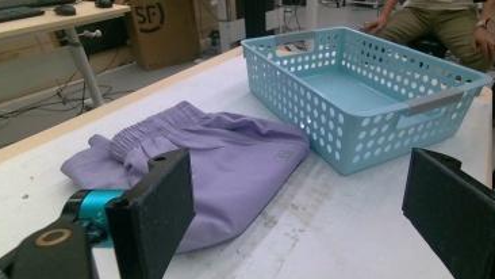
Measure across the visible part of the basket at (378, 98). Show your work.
True size ≈ 31.0 cm
Opposite edges: (248, 67), (450, 136)
Size in the image = √((450 - 248)² + (136 - 67)²) = 213 px
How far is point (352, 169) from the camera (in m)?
0.327
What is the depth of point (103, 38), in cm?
243.5
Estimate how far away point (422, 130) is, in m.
0.344
